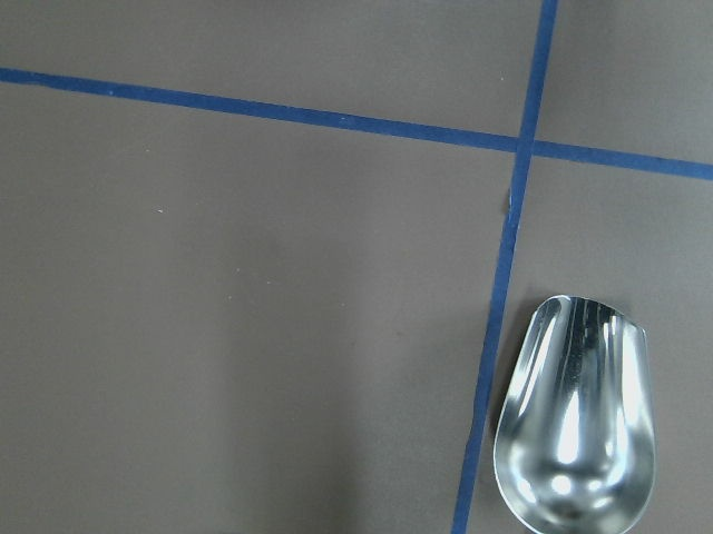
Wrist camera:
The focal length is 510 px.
Q1. The spot at 255,398: less than 64 cm from camera?
A1. Yes.

Q2. From where this photo was taken, how far away is the spot at 515,288?
A2. 34.8 cm.

Q3. Looking at this photo, what's the depth of the spot at 295,302?
A3. 35.9 cm.

Q4. Where along the depth axis is the spot at 438,188, counting from the camera?
A4. 34.7 cm.

Q5. Please determine how far apart the spot at 113,224 and the spot at 560,86 are.
A5. 32.0 cm.

Q6. How far does the camera sit from the spot at 560,86?
A6. 33.8 cm.

